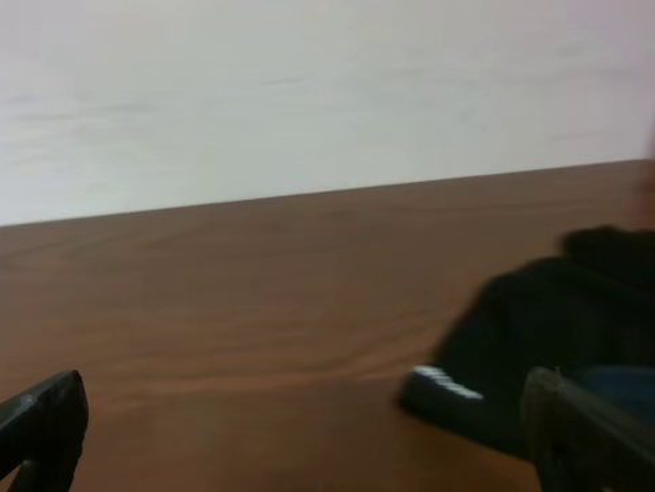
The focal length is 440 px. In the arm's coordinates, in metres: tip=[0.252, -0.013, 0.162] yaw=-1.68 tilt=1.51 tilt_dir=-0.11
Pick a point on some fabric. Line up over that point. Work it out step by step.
Fabric: pixel (621, 302)
Spot straight below the gripper: below the picture
Offset right in the picture ≈ 0.230 m
Offset up in the picture ≈ 0.209 m
Picture right, in the arm's axes = (cos(yaw), sin(yaw)) = (cos(-1.68), sin(-1.68)) = (-0.109, -0.994)
Picture up, in the arm's axes = (-sin(yaw), cos(yaw)) = (0.994, -0.109)
Move = offset right * picture right + offset up * picture up = 0.230 * (-0.109, -0.994) + 0.209 * (0.994, -0.109) = (0.183, -0.251) m
New position = tip + move = (0.252, -0.013) + (0.183, -0.251) = (0.435, -0.264) m
Distance to move = sqrt(0.183^2 + (-0.251)^2) = 0.311 m
Lined up to begin with (within 0.02 m)? 0.311 >= 0.02, so no
